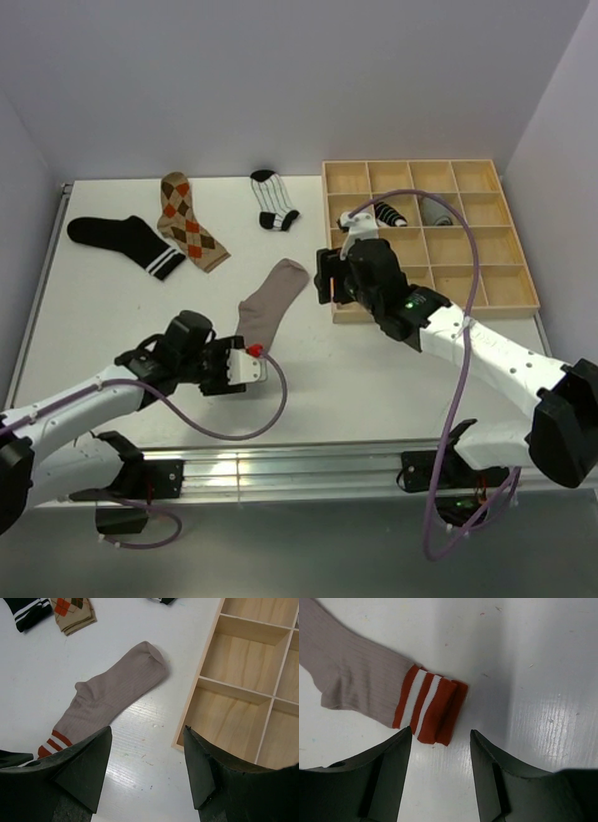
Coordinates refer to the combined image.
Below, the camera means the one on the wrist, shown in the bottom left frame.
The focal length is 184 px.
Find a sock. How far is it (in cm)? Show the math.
Pixel: (112, 691)
Opposite edges: (53, 729), (163, 659)
Apparent span = √((163 − 53)² + (729 − 659)²) = 130 px
Actual span ≈ 24.2 cm
Depth = focal length × actual span ÷ apparent span = 184 × 24.2 ÷ 130 = 34.3 cm
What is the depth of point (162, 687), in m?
0.331
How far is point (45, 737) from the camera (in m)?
0.349
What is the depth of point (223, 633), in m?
0.326
